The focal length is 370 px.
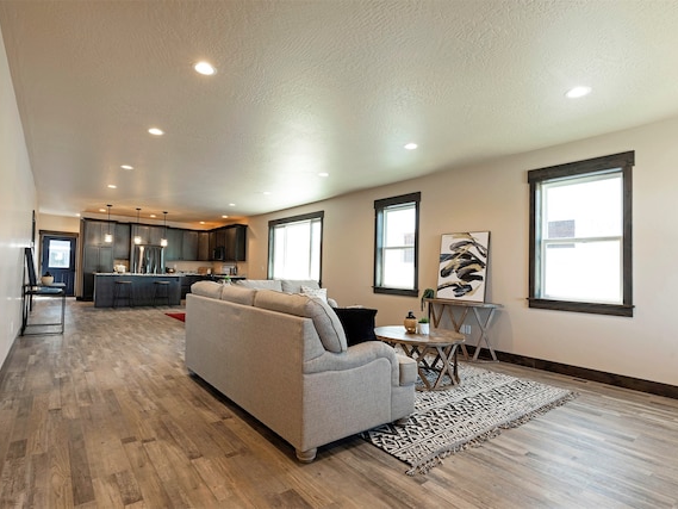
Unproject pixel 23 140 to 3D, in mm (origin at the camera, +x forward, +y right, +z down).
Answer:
(4289, -3627, -1315)

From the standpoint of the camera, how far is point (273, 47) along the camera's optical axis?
251 cm

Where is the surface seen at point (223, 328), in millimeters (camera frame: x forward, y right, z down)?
(3158, -978, 626)

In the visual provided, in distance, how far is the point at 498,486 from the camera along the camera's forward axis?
2.00m

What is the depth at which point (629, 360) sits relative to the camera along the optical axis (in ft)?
12.3

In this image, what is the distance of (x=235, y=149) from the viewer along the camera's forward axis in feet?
15.3

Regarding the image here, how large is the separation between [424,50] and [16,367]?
4967 mm

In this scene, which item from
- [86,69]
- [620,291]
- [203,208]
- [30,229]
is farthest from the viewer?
[203,208]

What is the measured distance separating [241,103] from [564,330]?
4196 mm

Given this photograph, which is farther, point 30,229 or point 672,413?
point 30,229

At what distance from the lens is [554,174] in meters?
4.33

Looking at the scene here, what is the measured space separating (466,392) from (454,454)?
120cm

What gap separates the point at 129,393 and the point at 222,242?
8.79 m

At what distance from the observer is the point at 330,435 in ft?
7.45

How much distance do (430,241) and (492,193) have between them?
3.79 ft

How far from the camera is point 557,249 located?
440 cm

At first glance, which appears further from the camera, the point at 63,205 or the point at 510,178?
the point at 63,205

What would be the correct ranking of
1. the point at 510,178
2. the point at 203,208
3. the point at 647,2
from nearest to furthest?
the point at 647,2
the point at 510,178
the point at 203,208

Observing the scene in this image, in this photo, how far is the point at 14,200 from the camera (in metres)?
3.98

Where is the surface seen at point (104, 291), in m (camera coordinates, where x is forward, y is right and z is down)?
(9.12, -5.74, 0.90)

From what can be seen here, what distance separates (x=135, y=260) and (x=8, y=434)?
9.61 m

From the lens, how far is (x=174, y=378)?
12.4 feet

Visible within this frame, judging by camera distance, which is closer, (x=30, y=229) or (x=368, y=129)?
(x=368, y=129)
